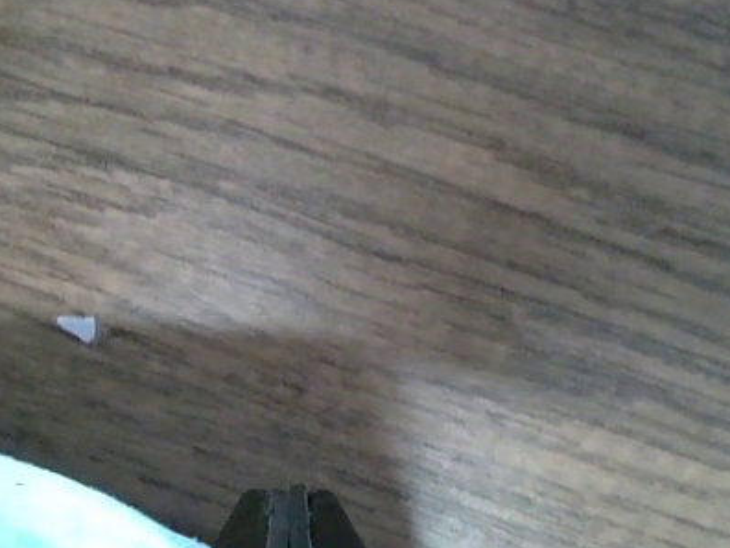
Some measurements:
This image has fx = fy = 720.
the depth at the surface at (699, 513)?
(a) 4 centimeters (b) 7 centimeters (c) 13 centimeters
Answer: c
depth from camera for the surface at (205, 126)
(a) 7 centimeters (b) 2 centimeters (c) 13 centimeters (d) 3 centimeters
Answer: c
Give me the depth of the surface at (616, 495).
(a) 13 centimeters (b) 9 centimeters (c) 19 centimeters
Answer: a
